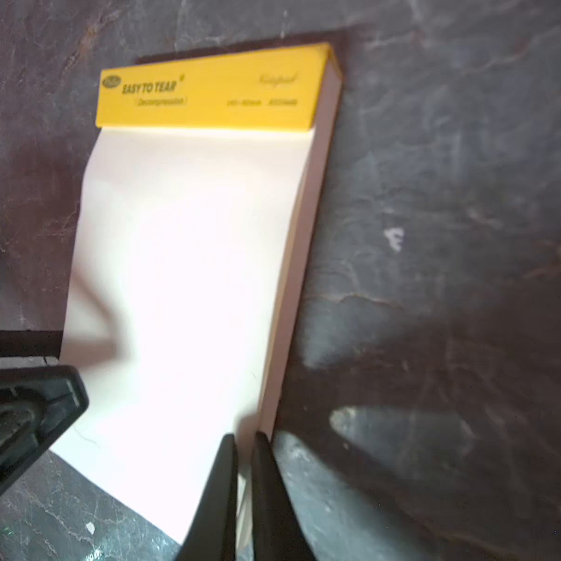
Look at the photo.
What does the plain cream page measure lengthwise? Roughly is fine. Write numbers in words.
thirteen centimetres

